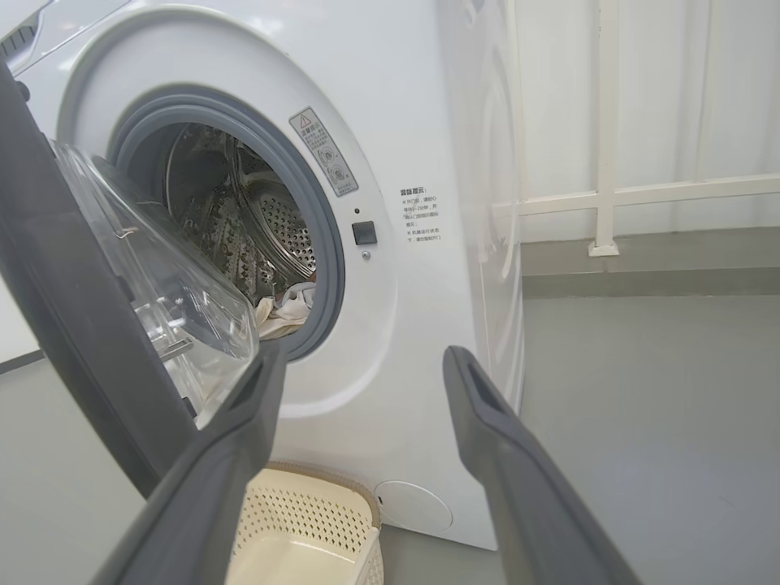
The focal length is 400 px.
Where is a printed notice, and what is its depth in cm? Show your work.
Position in the image: (420, 208)
Edge pixels: (417, 187), (424, 241)
Size in the image = sqrt((424 - 417)^2 + (241 - 187)^2) = 54 px
Physical size: about 4.5 cm
Distance from the camera = focal length * physical size / size in the image = 400 * 4.5 / 54 = 33.3 cm
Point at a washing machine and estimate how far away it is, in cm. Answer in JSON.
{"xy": [337, 100], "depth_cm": 31.9}
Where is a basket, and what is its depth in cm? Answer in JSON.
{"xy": [308, 525], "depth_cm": 62.9}
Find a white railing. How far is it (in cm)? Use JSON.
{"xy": [550, 204], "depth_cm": 115.4}
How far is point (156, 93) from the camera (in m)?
0.410
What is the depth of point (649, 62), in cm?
94.9
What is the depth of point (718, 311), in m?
0.902
